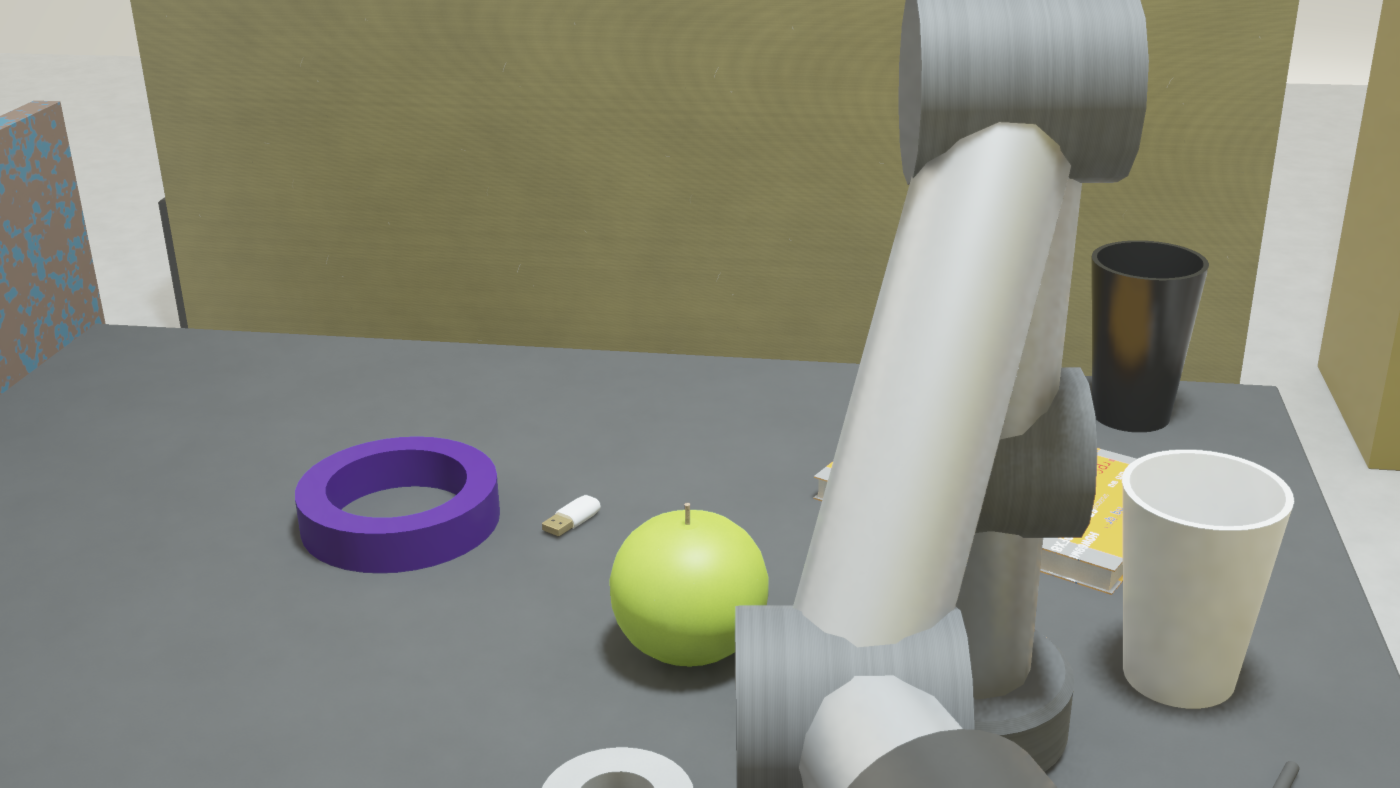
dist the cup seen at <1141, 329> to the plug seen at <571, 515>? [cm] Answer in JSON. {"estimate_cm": 34.7}
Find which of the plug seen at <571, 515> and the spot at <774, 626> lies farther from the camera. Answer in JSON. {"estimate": "plug seen at <571, 515>"}
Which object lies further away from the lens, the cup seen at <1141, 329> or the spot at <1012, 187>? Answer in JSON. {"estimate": "cup seen at <1141, 329>"}
